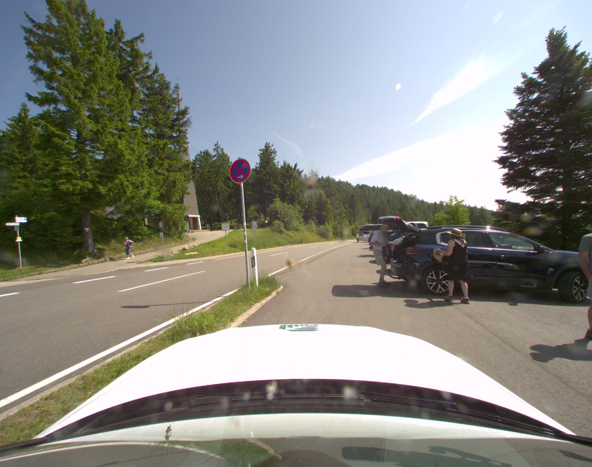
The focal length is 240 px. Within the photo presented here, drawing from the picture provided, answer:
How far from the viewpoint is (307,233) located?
195ft

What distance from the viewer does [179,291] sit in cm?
666

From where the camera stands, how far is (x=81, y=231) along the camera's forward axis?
18.6 m

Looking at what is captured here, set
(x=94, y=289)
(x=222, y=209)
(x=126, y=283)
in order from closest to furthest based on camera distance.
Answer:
(x=94, y=289) → (x=126, y=283) → (x=222, y=209)

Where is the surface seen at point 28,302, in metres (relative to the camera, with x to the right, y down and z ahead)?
(-6.76, 1.72, 6.05)

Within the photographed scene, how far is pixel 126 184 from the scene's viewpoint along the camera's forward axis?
16121mm

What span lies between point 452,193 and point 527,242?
16179 millimetres

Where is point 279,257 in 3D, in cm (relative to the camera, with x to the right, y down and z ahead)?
(-118, 162, 1646)

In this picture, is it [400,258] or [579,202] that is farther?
[579,202]

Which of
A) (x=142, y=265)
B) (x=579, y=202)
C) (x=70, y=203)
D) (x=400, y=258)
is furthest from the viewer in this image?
(x=70, y=203)

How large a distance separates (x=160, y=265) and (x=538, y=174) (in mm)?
23717

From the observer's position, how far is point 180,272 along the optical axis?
10.7m

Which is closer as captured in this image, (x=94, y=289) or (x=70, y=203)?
(x=94, y=289)

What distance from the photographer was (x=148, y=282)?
322 inches

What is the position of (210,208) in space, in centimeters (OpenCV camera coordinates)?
(-2511, -731, 7070)

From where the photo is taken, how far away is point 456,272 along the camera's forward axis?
518 centimetres

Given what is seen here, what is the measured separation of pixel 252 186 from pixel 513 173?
194 ft

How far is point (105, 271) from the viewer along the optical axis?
14.3 m

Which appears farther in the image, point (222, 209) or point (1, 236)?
point (222, 209)

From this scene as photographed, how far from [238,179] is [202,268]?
7406mm

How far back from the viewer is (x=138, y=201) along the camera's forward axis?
1986cm

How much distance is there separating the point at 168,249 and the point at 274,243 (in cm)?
1554

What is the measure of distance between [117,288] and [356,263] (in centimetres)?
960
